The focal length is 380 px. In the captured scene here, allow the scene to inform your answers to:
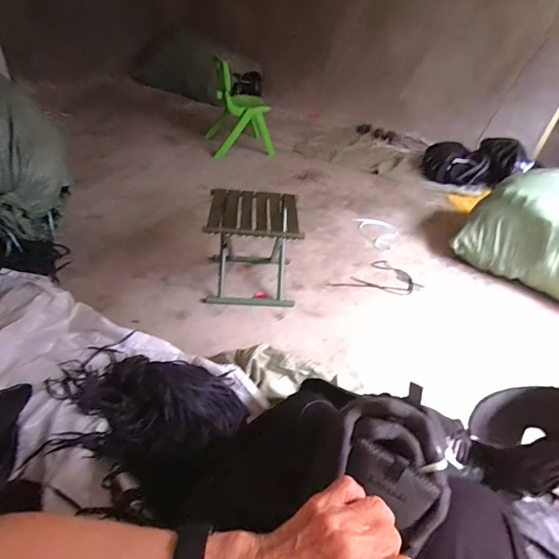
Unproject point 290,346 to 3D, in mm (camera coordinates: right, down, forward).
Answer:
(35, 213, 1193)

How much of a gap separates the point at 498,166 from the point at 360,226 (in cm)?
109.0

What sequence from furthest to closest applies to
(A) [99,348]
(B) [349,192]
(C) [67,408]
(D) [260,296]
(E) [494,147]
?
(E) [494,147]
(B) [349,192]
(D) [260,296]
(A) [99,348]
(C) [67,408]

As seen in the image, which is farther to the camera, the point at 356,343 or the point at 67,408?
the point at 356,343

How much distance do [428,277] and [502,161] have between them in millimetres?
1187

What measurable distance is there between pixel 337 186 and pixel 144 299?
129.2 centimetres

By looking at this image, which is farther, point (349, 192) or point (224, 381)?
point (349, 192)

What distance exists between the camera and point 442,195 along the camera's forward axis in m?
2.304

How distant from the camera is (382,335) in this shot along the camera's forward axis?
1235 mm

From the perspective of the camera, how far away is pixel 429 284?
5.019ft

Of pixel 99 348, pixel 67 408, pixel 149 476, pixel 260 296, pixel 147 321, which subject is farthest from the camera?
pixel 260 296

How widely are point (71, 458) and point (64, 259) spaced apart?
3.038 feet

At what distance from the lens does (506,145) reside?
7.273ft

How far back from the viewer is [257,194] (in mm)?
1335

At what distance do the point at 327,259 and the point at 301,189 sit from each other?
0.621 meters

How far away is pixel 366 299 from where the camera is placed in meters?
1.401

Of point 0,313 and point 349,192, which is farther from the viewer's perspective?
point 349,192

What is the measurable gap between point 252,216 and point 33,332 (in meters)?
0.751

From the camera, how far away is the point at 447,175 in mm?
2390

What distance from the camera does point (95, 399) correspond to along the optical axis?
3.188 feet

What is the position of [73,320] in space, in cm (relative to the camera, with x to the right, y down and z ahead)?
(-64.3, 12.7, 117.7)

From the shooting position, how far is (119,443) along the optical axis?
2.751 ft

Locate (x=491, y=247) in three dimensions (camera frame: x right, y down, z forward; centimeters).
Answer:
(86.7, -13.3, 153.7)
